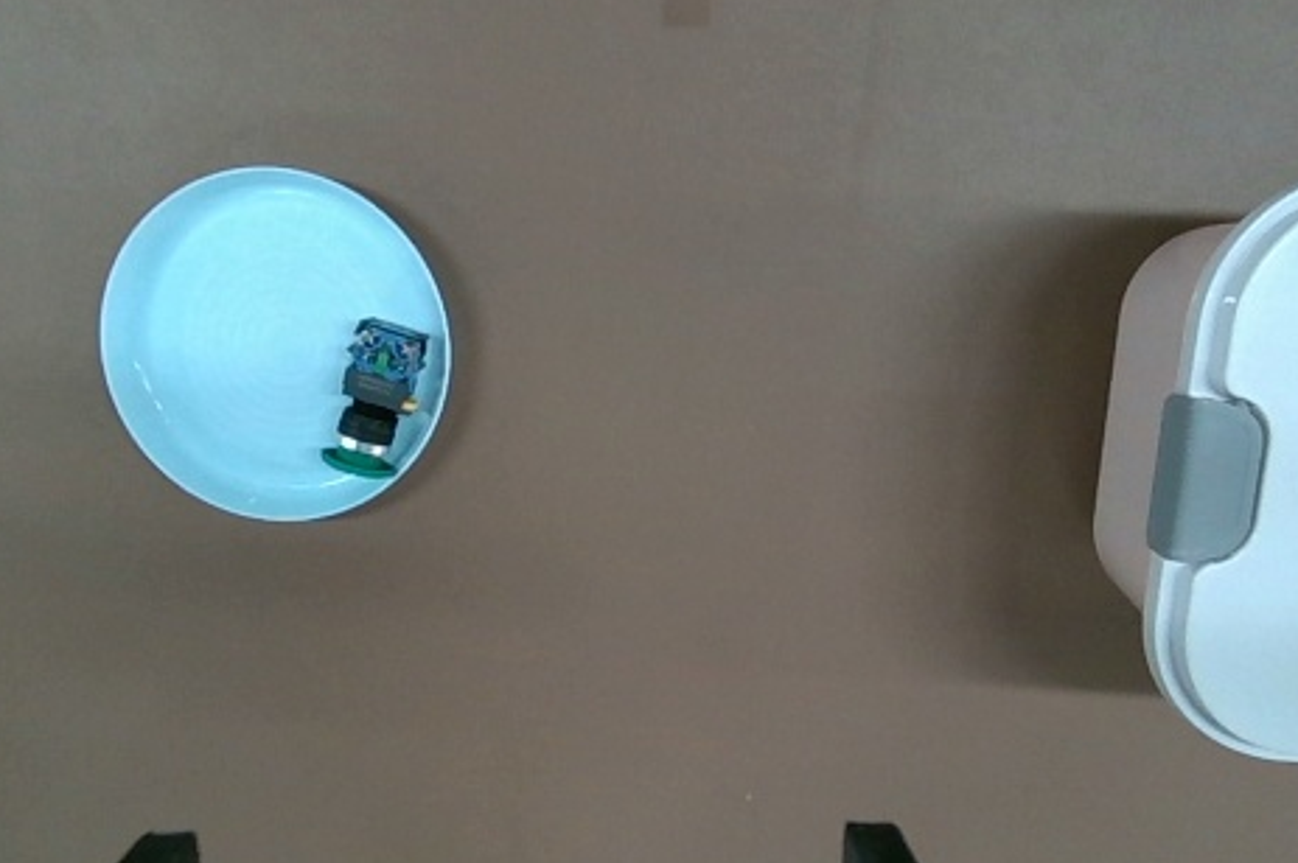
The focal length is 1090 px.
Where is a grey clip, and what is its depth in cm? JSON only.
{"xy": [1209, 480], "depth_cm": 41.3}
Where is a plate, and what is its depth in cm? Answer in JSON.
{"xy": [228, 315], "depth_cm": 57.6}
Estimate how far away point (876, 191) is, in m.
0.55
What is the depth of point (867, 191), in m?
0.55
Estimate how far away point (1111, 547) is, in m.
0.54
